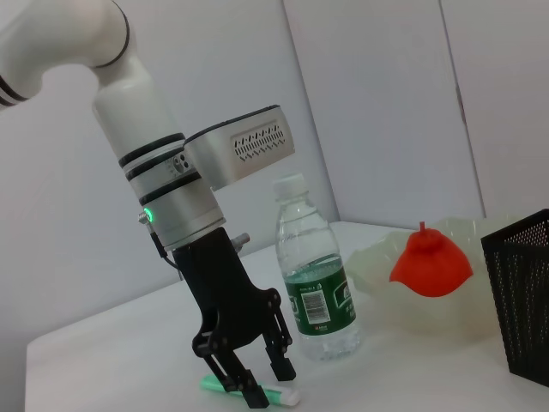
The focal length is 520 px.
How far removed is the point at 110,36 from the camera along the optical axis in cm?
39.1

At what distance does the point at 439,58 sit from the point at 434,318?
358mm

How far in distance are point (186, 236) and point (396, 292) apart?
0.686ft

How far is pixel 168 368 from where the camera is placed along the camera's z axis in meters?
0.578

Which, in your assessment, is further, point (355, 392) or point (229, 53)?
point (229, 53)

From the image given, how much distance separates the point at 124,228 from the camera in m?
0.896

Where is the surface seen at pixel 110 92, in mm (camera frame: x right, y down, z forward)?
(-129, -87, 398)

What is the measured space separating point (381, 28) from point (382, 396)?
54.8 centimetres

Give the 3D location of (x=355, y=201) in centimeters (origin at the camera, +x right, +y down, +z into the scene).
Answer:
(14.4, -1.1, 99.1)

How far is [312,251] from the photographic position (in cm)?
47.9

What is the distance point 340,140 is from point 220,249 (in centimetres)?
60.2

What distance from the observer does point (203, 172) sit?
39.3cm

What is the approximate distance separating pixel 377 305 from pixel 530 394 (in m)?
0.231

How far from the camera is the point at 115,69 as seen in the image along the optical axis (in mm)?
405

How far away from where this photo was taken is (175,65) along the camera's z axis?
91.6 cm

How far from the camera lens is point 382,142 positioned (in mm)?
855

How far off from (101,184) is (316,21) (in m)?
0.463

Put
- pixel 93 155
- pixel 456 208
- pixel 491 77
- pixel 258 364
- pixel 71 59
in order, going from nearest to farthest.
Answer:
pixel 71 59 → pixel 258 364 → pixel 491 77 → pixel 456 208 → pixel 93 155

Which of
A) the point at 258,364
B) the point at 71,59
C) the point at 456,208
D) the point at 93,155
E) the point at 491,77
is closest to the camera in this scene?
the point at 71,59

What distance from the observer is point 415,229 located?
0.848 metres

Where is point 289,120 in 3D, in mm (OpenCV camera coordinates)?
(18, -170, 1020)

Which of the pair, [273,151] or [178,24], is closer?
[273,151]

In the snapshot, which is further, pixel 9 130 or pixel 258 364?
pixel 9 130
